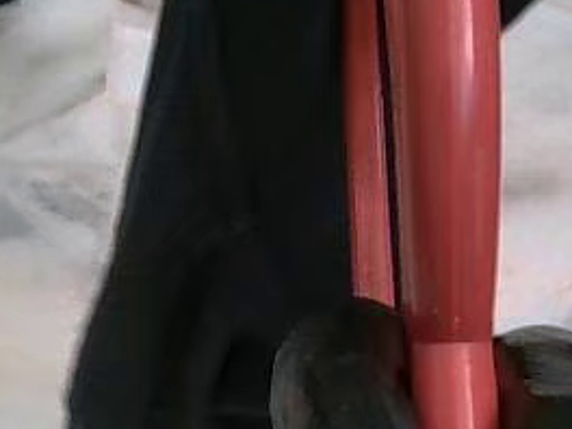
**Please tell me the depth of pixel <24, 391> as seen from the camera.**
83.6 cm

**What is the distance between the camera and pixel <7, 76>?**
104.2 cm

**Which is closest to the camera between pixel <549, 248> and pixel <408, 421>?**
pixel <408, 421>

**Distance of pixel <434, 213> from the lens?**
7.9 cm

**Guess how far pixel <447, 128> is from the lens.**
7.8 cm

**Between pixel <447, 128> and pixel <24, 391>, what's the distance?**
82.0 cm

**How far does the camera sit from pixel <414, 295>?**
8.5 cm

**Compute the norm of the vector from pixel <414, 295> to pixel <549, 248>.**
91.1 cm

